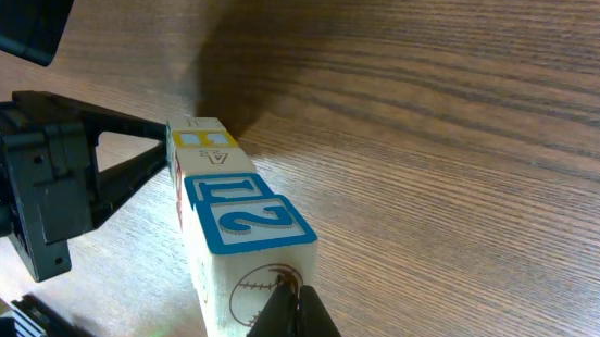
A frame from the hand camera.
What is the distance between point column 458, row 303 and point column 278, row 267, measured point to point? [centimetres] Round it. Just the number.
Answer:
12
Along the viewing direction, how far away is point column 55, row 329? [centimetres] Round it. Just the number.
Answer:
42
farther from camera: point column 246, row 138 or point column 252, row 306?
Answer:
point column 246, row 138
At what distance from the camera does point column 278, row 267 appear? [centimetres] Round it. Just the number.
Answer:
10
I'm wondering how far point column 230, row 26 is from point column 332, row 129. [centimetres] Round it. Just the number.
Answer:
8
Report the depth value at point column 332, row 129. [centimetres] Round it. Just the number.
Answer:
18
